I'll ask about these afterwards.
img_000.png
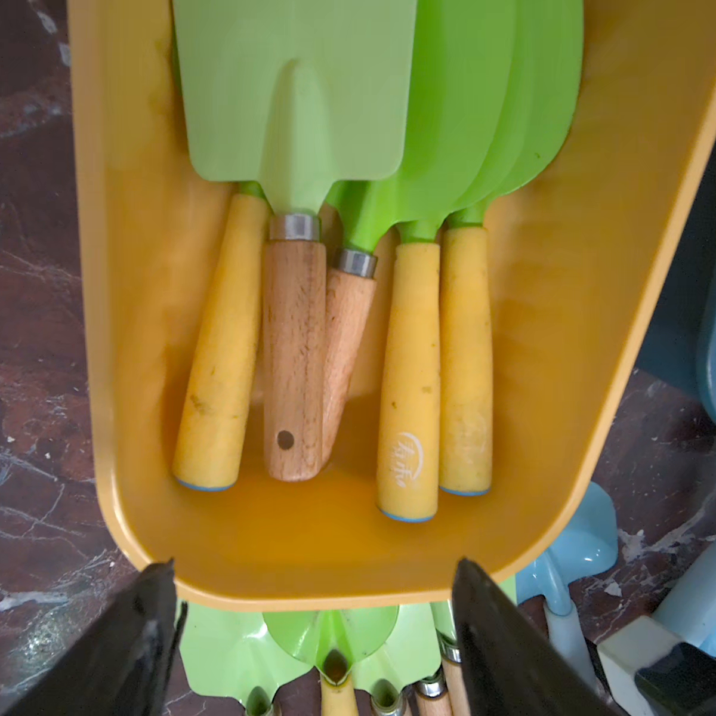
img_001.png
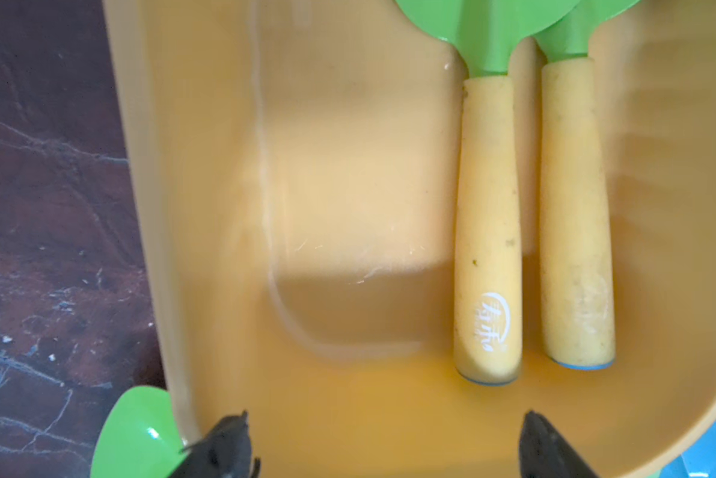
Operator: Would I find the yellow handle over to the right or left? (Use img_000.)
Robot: left
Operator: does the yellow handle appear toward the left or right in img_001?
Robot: right
